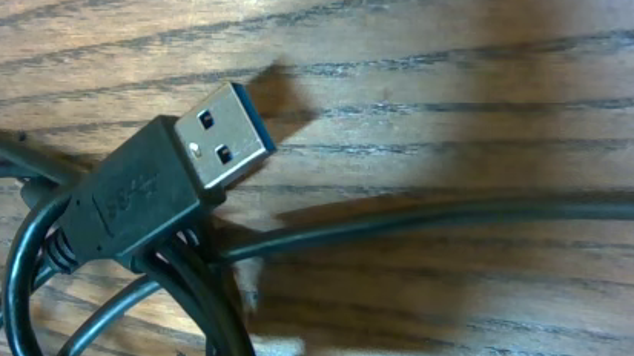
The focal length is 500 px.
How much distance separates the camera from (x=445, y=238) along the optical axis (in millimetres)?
90

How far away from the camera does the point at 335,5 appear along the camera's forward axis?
8.5cm

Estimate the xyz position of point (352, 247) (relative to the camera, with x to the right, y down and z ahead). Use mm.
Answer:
(6, 13, 95)

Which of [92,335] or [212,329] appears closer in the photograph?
[212,329]

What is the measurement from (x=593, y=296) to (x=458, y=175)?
0.030 metres

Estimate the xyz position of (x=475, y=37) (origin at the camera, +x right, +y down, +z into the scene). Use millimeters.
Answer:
(24, -22, 81)

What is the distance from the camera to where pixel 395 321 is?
0.097 metres

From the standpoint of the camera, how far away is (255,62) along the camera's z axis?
0.296 feet

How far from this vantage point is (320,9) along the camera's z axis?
0.085 meters

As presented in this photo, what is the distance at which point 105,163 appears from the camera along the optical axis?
3.13 inches

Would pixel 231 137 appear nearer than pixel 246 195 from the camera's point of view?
Yes

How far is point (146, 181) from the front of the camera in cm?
7.8

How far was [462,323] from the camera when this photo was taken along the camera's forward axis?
0.306 ft

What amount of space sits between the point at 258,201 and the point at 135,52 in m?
0.038

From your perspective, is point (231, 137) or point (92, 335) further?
point (92, 335)

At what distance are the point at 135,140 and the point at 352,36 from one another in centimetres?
4.0

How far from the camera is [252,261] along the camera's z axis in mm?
101

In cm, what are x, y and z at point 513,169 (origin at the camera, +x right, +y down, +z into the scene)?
(3.2, -0.1, 8.4)

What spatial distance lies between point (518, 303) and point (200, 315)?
5.5 cm
